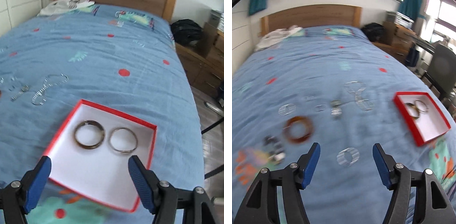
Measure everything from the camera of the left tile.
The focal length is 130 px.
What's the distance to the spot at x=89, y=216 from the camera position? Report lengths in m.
about 0.199 metres

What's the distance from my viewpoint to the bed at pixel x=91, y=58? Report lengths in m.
about 0.523 metres

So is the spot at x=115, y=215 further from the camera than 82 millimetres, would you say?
yes

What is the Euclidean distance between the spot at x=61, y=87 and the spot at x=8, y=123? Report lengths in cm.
about 19.3 centimetres

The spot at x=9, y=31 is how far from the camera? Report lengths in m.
about 0.755 metres

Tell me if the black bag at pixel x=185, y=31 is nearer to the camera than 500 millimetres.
no

